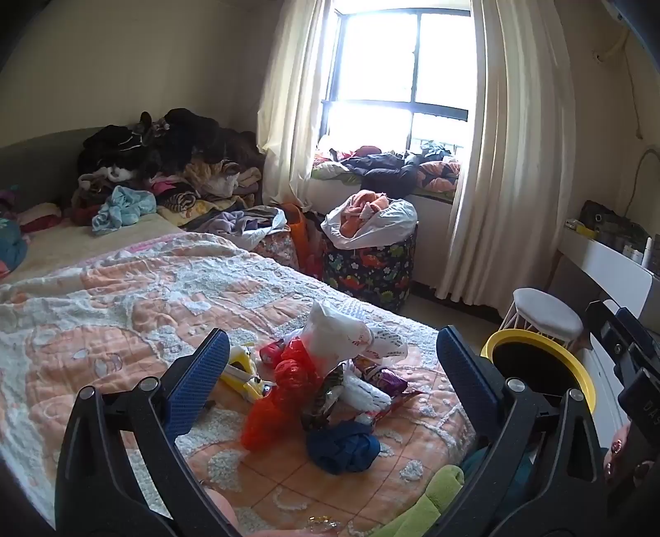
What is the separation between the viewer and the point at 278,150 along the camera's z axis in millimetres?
1748

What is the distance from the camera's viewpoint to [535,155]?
919 mm

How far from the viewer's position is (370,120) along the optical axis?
2151 mm

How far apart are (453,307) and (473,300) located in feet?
0.557

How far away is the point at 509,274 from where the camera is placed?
1.188m

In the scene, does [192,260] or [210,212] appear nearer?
[192,260]

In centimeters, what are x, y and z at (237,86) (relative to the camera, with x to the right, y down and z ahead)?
(-93.8, -178.6, 200.5)

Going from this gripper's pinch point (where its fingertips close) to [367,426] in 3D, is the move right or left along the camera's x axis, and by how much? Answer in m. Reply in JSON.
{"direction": "right", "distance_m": 0.039}

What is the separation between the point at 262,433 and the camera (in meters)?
0.187

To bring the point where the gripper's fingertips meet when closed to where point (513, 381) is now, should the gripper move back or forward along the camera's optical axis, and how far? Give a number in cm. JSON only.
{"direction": "back", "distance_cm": 7.0}

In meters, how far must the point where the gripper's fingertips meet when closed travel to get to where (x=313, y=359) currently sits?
0.141

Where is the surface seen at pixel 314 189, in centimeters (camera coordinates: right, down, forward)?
(-11.0, -55.0, 184.8)

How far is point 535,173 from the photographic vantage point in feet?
3.098

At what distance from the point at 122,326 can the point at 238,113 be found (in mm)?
2418

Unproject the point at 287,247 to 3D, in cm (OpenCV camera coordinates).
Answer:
(-26.0, -9.4, 154.4)

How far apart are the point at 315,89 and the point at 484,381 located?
194.3 cm

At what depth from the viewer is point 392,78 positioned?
1916mm

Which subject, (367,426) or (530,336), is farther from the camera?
(530,336)

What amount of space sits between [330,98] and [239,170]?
1.414m

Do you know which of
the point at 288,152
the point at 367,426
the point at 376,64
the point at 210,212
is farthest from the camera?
the point at 376,64

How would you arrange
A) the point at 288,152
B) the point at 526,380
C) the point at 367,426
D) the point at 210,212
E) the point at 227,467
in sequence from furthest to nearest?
1. the point at 288,152
2. the point at 210,212
3. the point at 526,380
4. the point at 367,426
5. the point at 227,467

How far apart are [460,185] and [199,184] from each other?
1.582 metres

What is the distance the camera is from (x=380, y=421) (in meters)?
0.249

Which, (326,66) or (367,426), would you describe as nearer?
(367,426)

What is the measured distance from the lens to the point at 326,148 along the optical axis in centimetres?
209.9

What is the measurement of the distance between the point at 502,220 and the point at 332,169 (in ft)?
3.886

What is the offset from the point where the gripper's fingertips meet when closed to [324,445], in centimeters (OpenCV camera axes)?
(-0.4, 13.5, 6.2)
